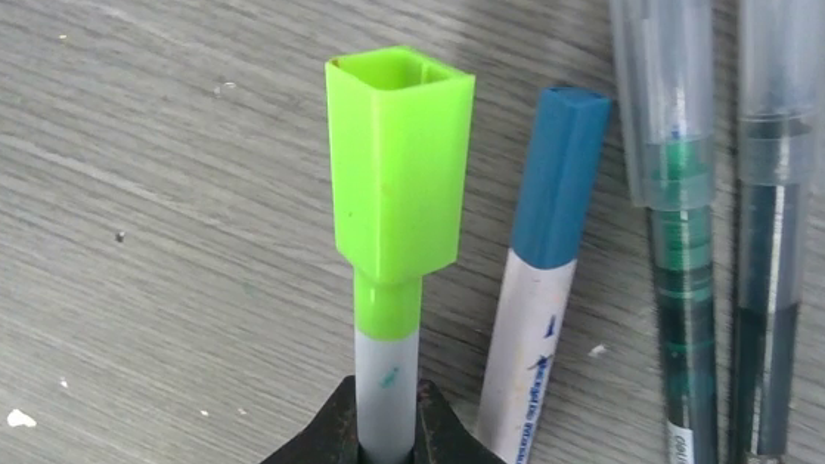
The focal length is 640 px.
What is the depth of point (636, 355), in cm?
13.2
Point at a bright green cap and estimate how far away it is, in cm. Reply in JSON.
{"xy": [408, 209], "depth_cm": 7.1}
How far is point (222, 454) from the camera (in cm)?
17.8
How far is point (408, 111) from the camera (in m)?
0.06
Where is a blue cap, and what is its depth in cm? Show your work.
Location: (573, 110)
Endpoints: (539, 268), (577, 89)
Size in the image = √((577 − 539)² + (268 − 89)²) = 183 px
Actual size ≈ 3.2 cm
Depth = focal length × actual size / size in the image = 640 × 3.2 / 183 = 11.2 cm
